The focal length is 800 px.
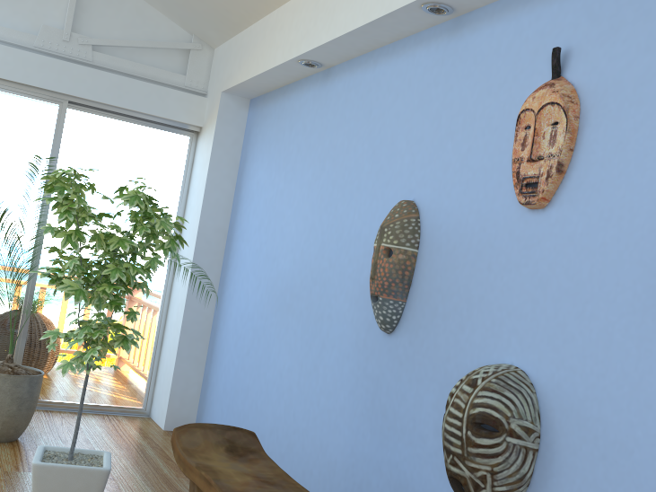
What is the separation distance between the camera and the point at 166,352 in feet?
17.5

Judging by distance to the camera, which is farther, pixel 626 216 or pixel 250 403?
pixel 250 403

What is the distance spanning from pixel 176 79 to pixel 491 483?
3.89 m

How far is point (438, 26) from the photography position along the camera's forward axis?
10.5 ft

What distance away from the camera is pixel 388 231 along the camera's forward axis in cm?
311

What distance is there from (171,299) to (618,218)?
3.78m

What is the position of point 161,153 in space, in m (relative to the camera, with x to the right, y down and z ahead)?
(-1.13, -0.63, 5.45)

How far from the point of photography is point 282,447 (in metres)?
3.89

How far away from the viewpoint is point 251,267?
15.4ft

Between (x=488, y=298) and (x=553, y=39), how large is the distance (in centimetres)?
86

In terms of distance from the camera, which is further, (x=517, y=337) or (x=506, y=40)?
(x=506, y=40)

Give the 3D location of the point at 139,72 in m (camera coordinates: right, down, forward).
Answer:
(-1.24, -1.15, 5.30)

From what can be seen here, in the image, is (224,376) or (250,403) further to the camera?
(224,376)

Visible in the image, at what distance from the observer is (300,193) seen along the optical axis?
4.23 m

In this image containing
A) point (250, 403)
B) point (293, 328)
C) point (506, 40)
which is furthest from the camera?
point (250, 403)

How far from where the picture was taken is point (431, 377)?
2841 millimetres

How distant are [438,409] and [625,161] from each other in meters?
1.09

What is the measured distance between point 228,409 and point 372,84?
212 centimetres

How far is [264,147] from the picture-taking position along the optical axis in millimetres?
4854

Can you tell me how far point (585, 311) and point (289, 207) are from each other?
92.3 inches

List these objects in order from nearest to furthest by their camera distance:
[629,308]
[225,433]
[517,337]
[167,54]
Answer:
1. [629,308]
2. [517,337]
3. [225,433]
4. [167,54]

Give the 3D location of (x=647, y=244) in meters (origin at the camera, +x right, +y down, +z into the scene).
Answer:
(0.83, 0.00, 2.05)

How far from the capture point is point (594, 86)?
2.34 meters
